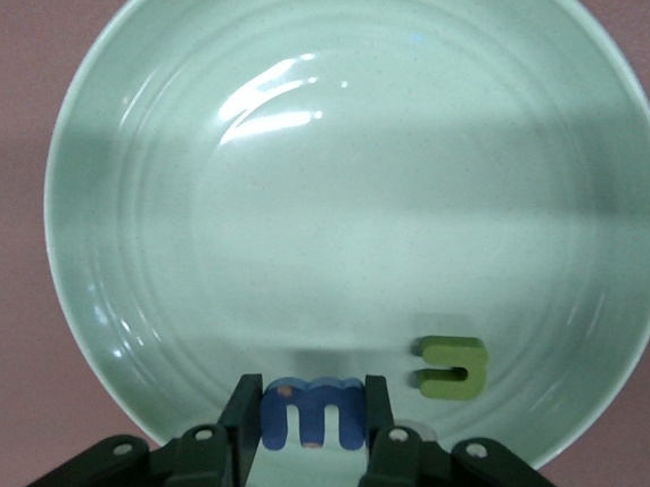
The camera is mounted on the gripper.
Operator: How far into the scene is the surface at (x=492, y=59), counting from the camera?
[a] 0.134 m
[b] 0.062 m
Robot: [a] 0.134 m
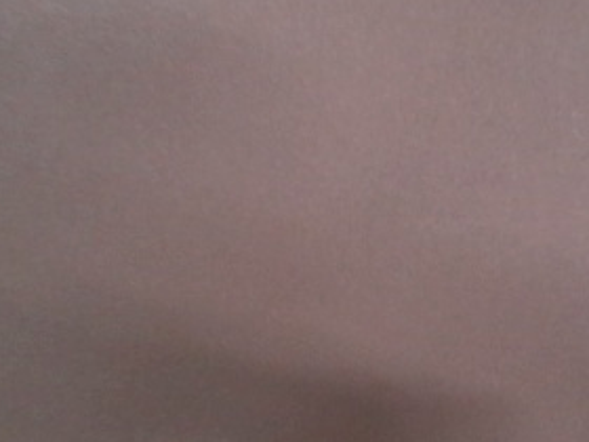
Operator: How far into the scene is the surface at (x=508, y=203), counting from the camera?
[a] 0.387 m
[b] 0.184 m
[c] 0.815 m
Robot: [b] 0.184 m
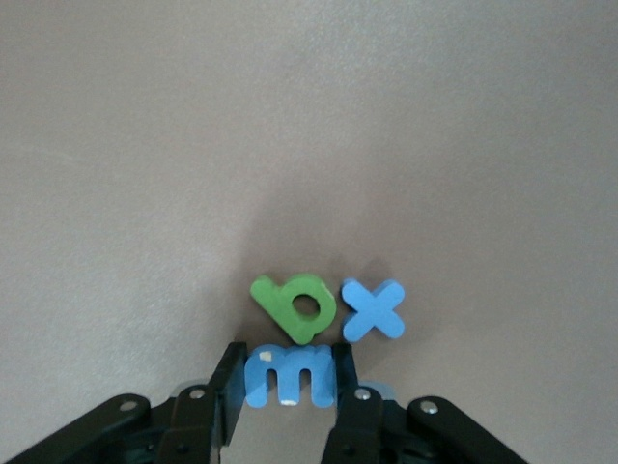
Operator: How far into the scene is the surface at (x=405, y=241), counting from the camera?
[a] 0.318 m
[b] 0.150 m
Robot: [b] 0.150 m
